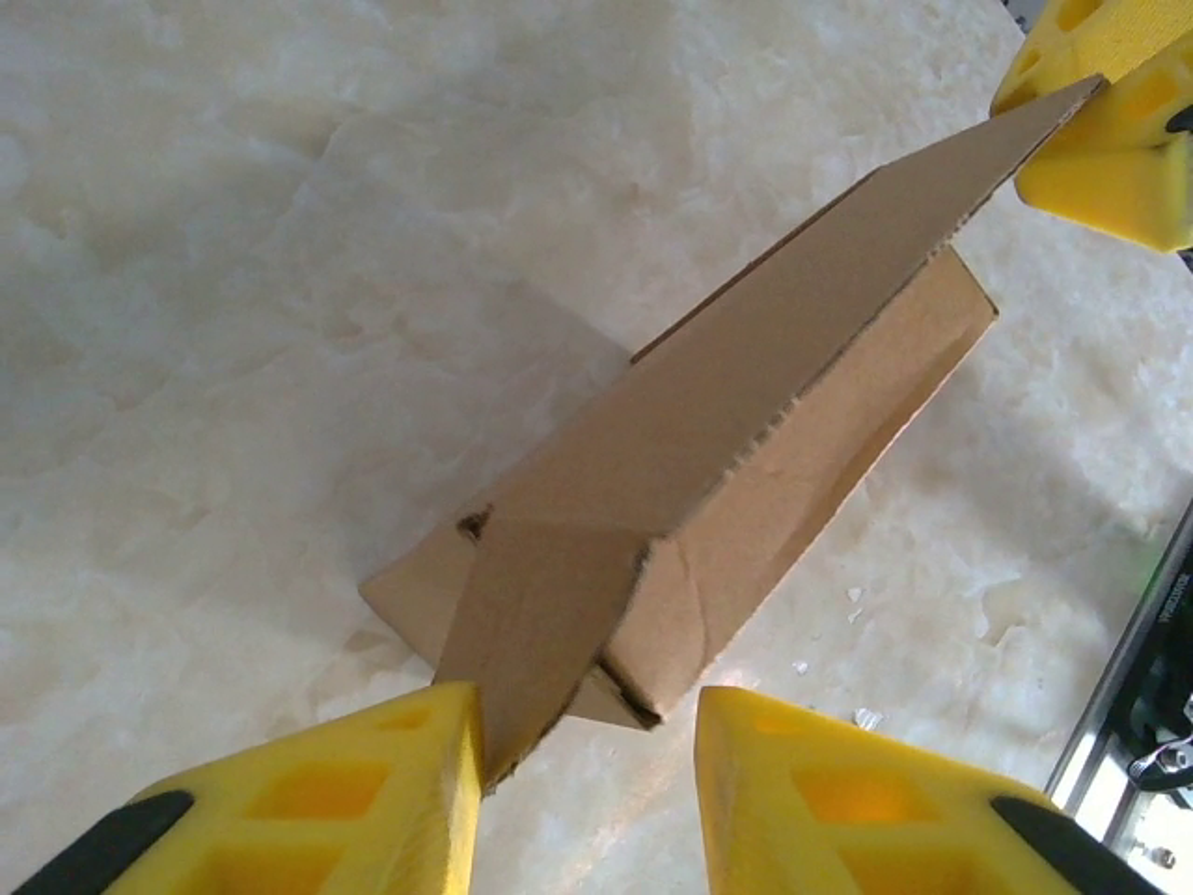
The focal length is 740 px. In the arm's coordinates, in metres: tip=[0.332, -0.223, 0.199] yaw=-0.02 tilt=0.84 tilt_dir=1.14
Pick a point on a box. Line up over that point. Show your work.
Box: at (796, 364)
Going straight down, the gripper lands at: (373, 694)
Offset right in the image ≈ 0.027 m
Offset up in the image ≈ 0.050 m
Image right, in the arm's axes = (cos(yaw), sin(yaw)) = (cos(-0.02), sin(-0.02)) = (1.000, -0.020)
Image up, in the arm's axes = (-sin(yaw), cos(yaw)) = (0.020, 1.000)
Move = offset right * image right + offset up * image up = 0.027 * (1.000, -0.020) + 0.050 * (0.020, 1.000) = (0.028, 0.049) m
New position = tip + move = (0.332, -0.223) + (0.028, 0.049) = (0.360, -0.174) m
Length of the move = sqrt(0.028^2 + 0.049^2) = 0.056 m
Lined up before moving (within 0.02 m)? 0.056 >= 0.02, so no
